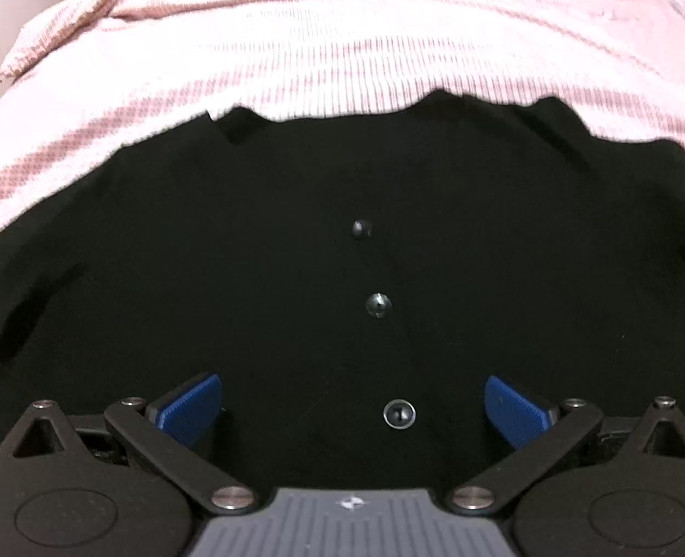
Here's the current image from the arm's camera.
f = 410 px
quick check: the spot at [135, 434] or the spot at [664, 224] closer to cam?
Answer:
The spot at [135, 434].
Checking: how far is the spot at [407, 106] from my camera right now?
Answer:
32.8 cm.
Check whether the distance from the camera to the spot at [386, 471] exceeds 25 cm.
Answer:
No.
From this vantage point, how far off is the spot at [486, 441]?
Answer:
15.1 cm.
